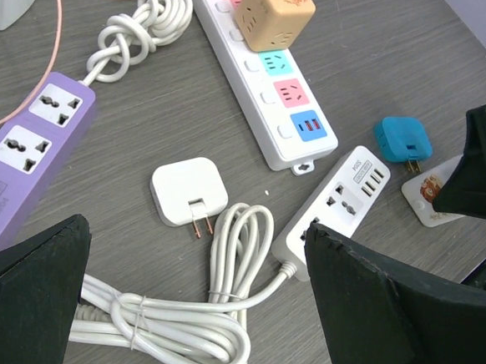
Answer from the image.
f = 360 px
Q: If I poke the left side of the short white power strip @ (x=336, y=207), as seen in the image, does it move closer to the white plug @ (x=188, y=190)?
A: no
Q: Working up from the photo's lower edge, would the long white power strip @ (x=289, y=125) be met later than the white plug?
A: yes
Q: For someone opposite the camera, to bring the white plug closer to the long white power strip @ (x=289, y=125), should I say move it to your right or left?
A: left
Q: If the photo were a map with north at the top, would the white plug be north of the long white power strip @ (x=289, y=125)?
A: no
